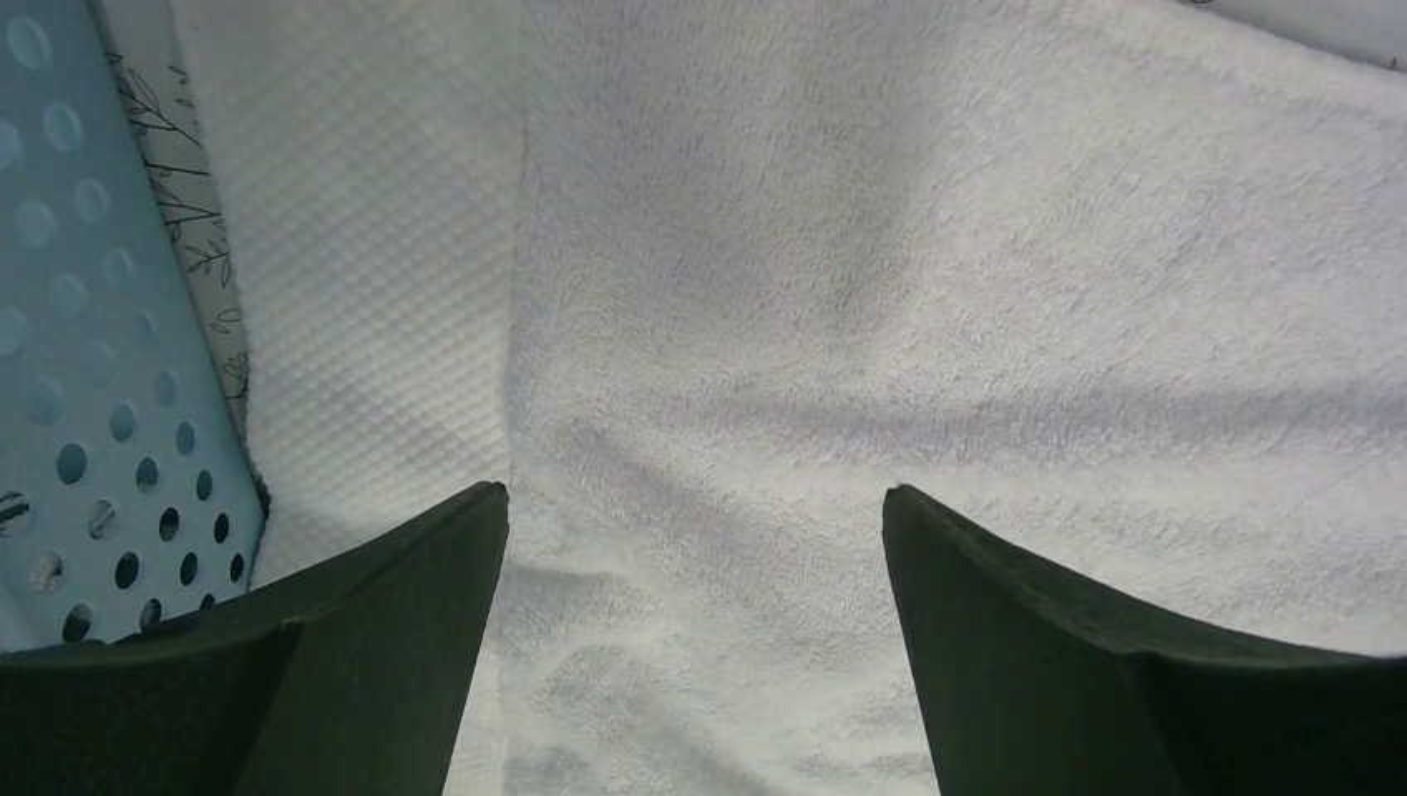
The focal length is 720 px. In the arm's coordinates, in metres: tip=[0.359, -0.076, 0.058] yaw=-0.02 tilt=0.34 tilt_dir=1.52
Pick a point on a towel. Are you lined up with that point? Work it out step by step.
Towel: at (964, 247)
Going straight down, the gripper lands at: (695, 367)
Error right in the image ≈ 0.068 m
Error up in the image ≈ 0.035 m
Image right, in the arm's axes = (cos(yaw), sin(yaw)) = (cos(-0.02), sin(-0.02)) = (1.000, -0.020)
Image up, in the arm's axes = (-sin(yaw), cos(yaw)) = (0.020, 1.000)
Move = error right * image right + error up * image up = 0.068 * (1.000, -0.020) + 0.035 * (0.020, 1.000) = (0.069, 0.034) m
Target = tip + move = (0.359, -0.076) + (0.069, 0.034) = (0.428, -0.042) m
Length of the move = sqrt(0.069^2 + 0.034^2) = 0.077 m
Lined up (within 0.02 m)? 0.077 >= 0.02, so no
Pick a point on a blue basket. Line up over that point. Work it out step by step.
Blue basket: at (130, 498)
Going straight down, the gripper lands at: (695, 367)
Error right in the image ≈ -0.128 m
Error up in the image ≈ -0.008 m
Image right, in the arm's axes = (cos(yaw), sin(yaw)) = (cos(-0.02), sin(-0.02)) = (1.000, -0.020)
Image up, in the arm's axes = (-sin(yaw), cos(yaw)) = (0.020, 1.000)
Move = error right * image right + error up * image up = -0.128 * (1.000, -0.020) + (-0.008) * (0.020, 1.000) = (-0.128, -0.005) m
Target = tip + move = (0.359, -0.076) + (-0.128, -0.005) = (0.231, -0.081) m
Length of the move = sqrt((-0.128)^2 + (-0.005)^2) = 0.128 m
Lined up before the move (within 0.02 m)? 0.128 >= 0.02, so no
